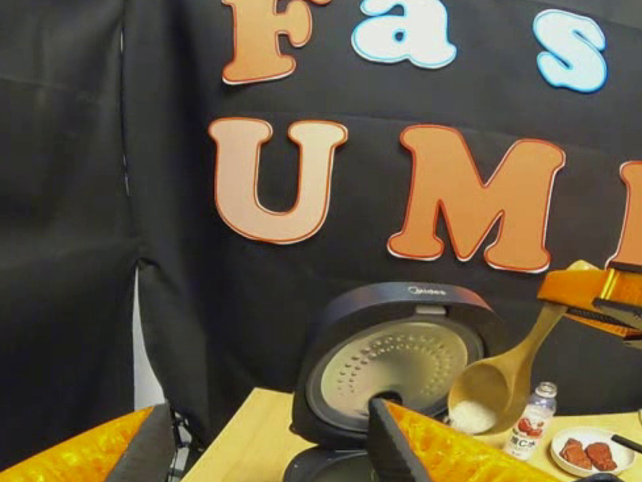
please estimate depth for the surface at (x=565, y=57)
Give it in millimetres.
717 millimetres.

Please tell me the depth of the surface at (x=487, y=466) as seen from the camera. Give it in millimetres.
98 millimetres.

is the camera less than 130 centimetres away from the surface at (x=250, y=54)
Yes.

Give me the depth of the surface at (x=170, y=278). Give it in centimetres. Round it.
93 centimetres.

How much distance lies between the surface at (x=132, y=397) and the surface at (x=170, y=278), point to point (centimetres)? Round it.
40 centimetres.

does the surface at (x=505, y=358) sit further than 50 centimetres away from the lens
No.

